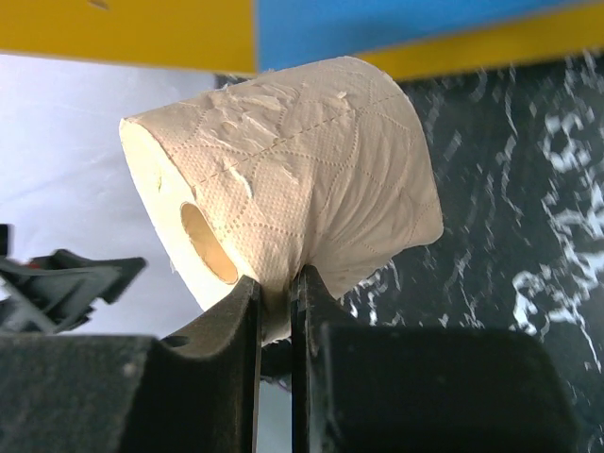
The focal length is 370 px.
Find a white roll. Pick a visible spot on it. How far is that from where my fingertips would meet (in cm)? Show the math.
Where the fingertips would meet: pixel (282, 271), depth ≈ 14.9 cm
White roll: pixel (274, 174), depth ≈ 12.5 cm
Ahead = object depth - fingertip depth = 12.5 - 14.9 = -2.4 cm
Right of the fingertips ≈ -0.2 cm
Down from the fingertips ≈ -3.6 cm
Distance = √(ahead² + right² + down²) = √((-2.4)² + (-0.2)² + (-3.6)²) = 4.3 cm
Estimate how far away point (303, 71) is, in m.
0.16
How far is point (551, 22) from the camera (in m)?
0.27
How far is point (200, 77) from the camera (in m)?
0.69
